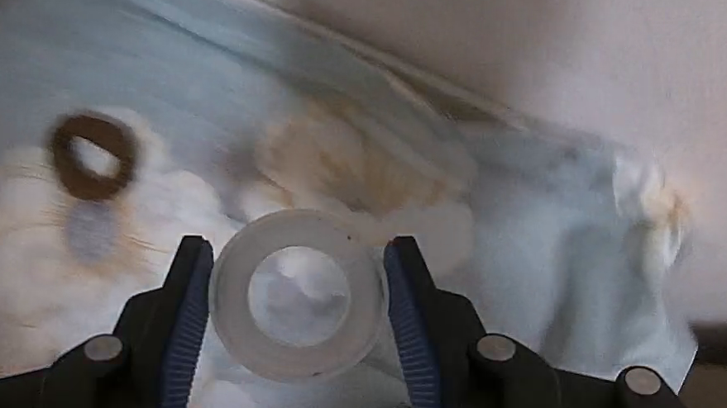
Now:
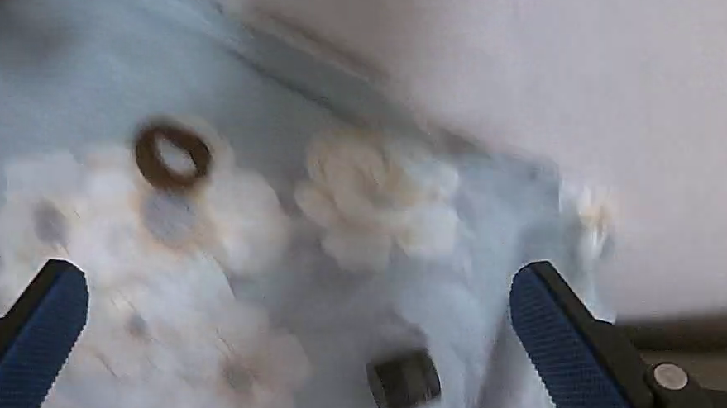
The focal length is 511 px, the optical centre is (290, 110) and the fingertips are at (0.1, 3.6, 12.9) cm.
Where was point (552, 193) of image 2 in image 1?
[605, 181]
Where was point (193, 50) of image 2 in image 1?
[125, 27]
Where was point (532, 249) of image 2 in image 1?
[578, 259]
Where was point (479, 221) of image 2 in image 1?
[504, 223]
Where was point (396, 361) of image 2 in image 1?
out of view
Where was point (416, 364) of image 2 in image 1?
out of view
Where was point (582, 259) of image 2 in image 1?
[650, 269]
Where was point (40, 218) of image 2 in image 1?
out of view
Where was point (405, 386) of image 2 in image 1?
out of view
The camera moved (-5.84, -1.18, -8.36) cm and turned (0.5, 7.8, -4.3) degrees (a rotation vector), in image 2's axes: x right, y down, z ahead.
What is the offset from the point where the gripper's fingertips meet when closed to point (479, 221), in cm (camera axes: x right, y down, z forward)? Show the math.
Same point in image 1: (504, 223)
Lens distortion: significant, but it mostly cancels in the depth
With the camera's turn undone = (504, 223) rotated by (-0.5, -7.8, 4.3) degrees = (418, 235)
Disparity in x = 418 - 479 = -61 px
Pixels from centre = 418 - 290 = 128 px
Depth = (focal length * move right - pixels from centre * move ahead) / disparity = (511 * (-5.84) - 128 * (-8.36)) / (-61) = (-2984.24 - (-1070.08)) / (-61) = -1914.16 / (-61) = 31.4 cm
Right of the camera: about 12.4 cm
Down from the camera: about 7.3 cm
Offset = (right, down, depth) - fingertips = (12.4, 7.3, 31.4) - (0.1, 3.6, 12.9) = (12.3, 3.7, 18.5) cm
Between the fingers? no
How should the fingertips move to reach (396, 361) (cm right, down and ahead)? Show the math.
Same point in image 1: out of view, so can't triangulate
Depth by eye: about 26.4 cm
Right of the camera: about 6.1 cm
Down from the camera: about 14.5 cm
Offset = (right, down, depth) - fingertips = (6.1, 14.5, 26.4) - (0.1, 3.6, 12.9) = (6.0, 10.9, 13.5) cm
Between the fingers? no
